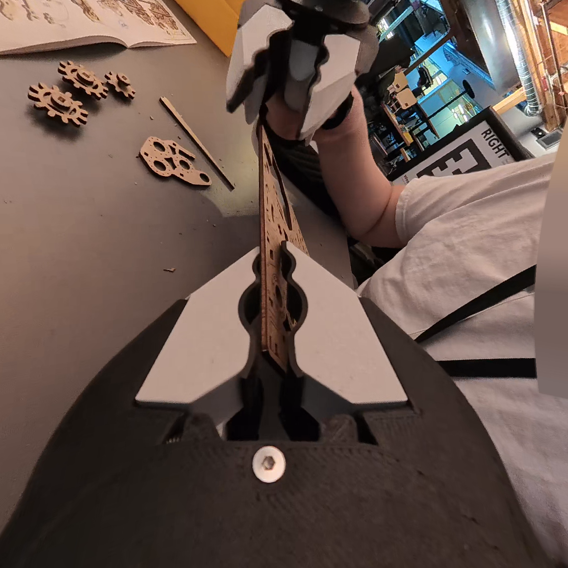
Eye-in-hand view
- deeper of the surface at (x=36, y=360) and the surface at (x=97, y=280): surface at (x=97, y=280)
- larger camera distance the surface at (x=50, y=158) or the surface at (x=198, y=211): surface at (x=198, y=211)
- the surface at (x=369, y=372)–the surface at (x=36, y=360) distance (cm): 13.7
